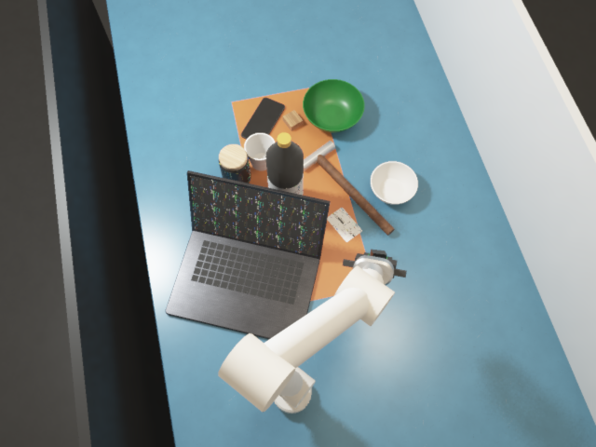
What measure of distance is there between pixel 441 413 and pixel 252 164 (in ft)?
2.561

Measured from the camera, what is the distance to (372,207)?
152.6 centimetres

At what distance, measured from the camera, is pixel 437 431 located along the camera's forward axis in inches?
52.31

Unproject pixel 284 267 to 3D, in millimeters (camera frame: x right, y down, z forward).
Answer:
(-34, 111, 1470)

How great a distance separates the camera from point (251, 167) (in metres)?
1.599

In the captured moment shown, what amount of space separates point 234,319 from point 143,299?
19.34 inches

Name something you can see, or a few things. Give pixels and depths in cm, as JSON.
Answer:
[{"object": "phone", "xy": [264, 117], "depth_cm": 165.3}, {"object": "cup", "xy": [258, 150], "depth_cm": 160.1}]

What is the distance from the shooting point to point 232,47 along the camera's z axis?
1762mm

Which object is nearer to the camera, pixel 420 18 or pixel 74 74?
pixel 74 74

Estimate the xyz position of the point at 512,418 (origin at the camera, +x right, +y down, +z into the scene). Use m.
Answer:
(0.492, 0.447, 1.341)

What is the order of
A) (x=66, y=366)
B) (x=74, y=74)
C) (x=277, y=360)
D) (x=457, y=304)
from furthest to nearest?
(x=66, y=366)
(x=74, y=74)
(x=457, y=304)
(x=277, y=360)

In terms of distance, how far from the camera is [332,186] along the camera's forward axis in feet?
5.170

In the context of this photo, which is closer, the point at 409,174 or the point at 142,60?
the point at 409,174

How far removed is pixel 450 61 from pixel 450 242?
538 mm

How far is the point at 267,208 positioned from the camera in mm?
1382

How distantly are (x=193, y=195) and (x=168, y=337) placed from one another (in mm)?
349

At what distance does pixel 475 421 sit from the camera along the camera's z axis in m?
1.338

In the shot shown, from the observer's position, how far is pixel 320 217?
1.365 metres
